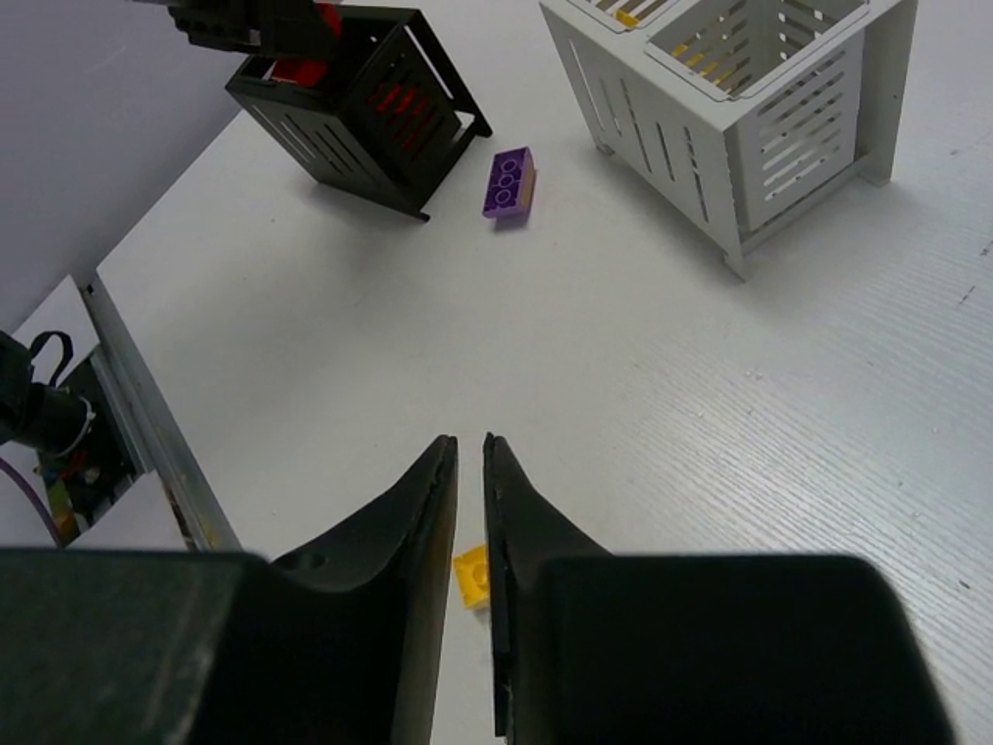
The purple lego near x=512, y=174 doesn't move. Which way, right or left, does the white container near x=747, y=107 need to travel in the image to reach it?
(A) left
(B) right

A

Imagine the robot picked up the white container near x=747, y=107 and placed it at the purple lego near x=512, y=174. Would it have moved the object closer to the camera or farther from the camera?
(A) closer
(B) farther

B

